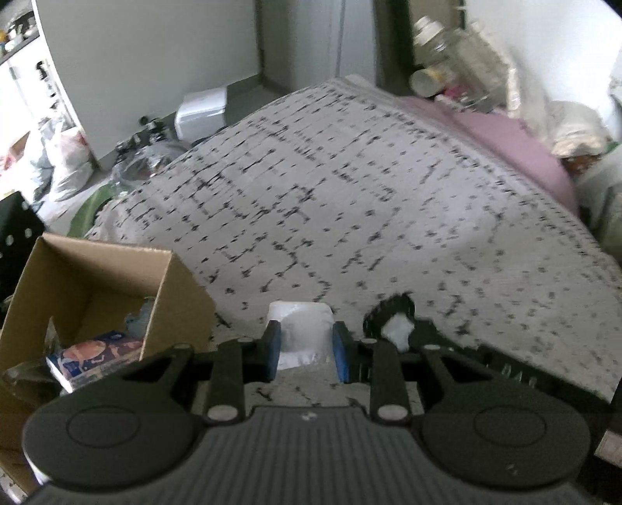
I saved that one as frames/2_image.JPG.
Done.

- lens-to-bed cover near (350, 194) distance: 294 millimeters
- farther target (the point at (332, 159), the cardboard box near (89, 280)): the point at (332, 159)
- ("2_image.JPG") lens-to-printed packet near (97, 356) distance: 157 millimeters
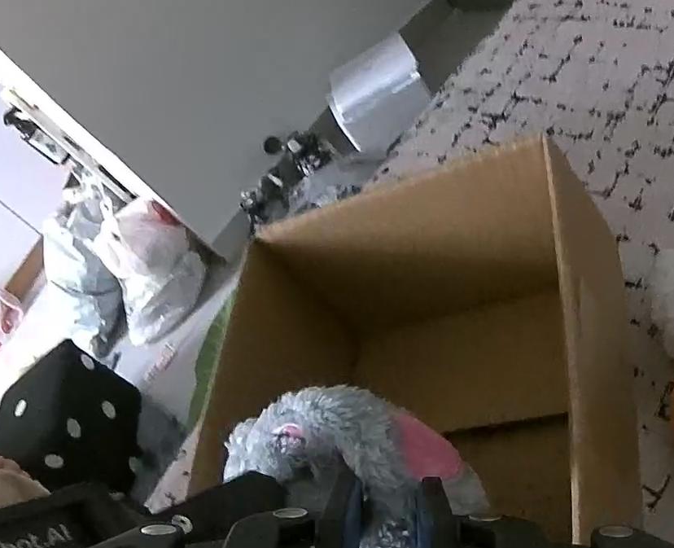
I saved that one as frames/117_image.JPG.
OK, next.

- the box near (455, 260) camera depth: 279 millimeters
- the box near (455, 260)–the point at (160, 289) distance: 1121 millimeters
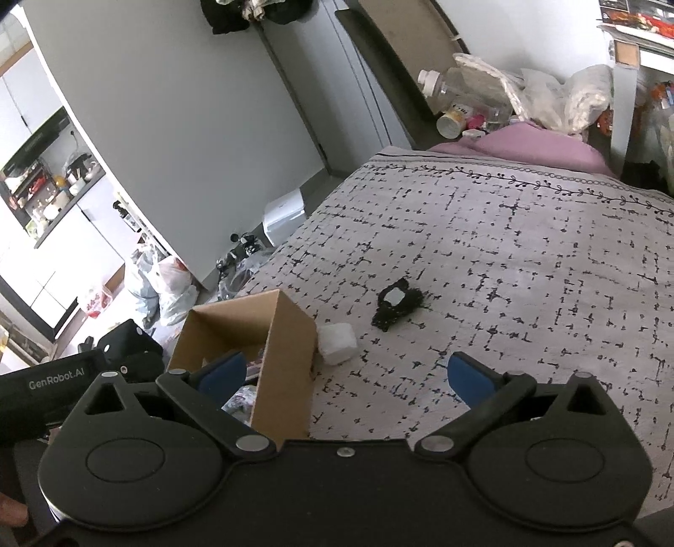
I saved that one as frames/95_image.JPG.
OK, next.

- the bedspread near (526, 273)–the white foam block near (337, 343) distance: 232 millimeters
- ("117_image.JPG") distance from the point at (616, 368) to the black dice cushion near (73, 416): 1073 millimeters
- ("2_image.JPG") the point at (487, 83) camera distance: 415 millimeters
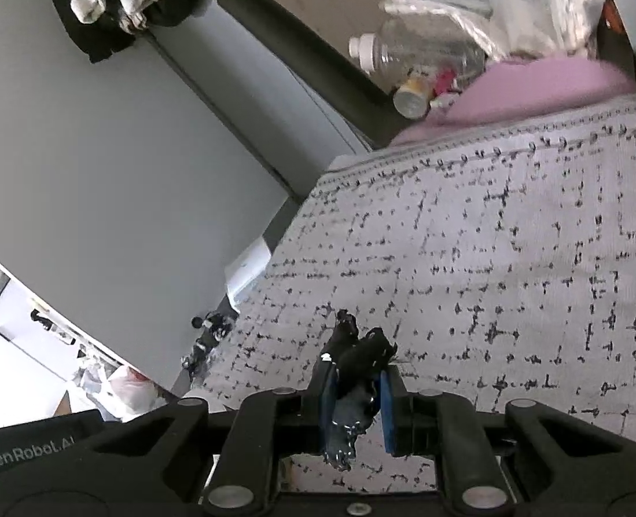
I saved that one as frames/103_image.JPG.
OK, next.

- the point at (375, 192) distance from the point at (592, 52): 383 millimeters
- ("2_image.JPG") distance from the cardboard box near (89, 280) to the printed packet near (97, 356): 94 millimeters
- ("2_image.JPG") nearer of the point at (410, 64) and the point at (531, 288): the point at (531, 288)
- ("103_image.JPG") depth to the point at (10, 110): 1044 millimeters
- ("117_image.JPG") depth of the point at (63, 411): 1043 millimeters
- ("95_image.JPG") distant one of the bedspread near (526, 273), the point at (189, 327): the point at (189, 327)
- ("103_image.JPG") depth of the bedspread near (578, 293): 278 millimeters
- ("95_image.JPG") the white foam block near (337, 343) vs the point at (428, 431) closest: the point at (428, 431)
